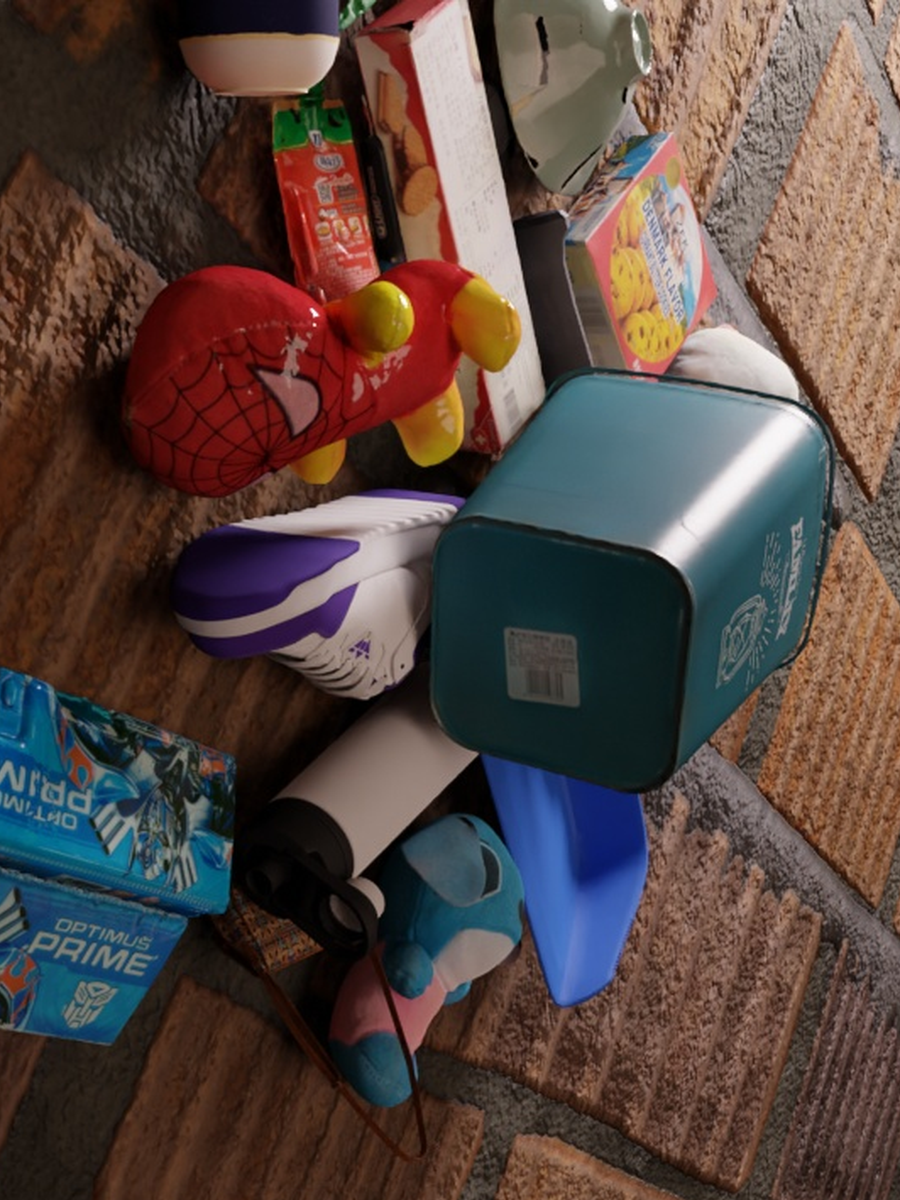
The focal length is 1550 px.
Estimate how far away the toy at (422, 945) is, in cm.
100.2
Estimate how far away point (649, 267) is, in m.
1.115
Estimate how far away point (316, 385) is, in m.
0.759
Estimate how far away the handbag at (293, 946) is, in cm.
88.8
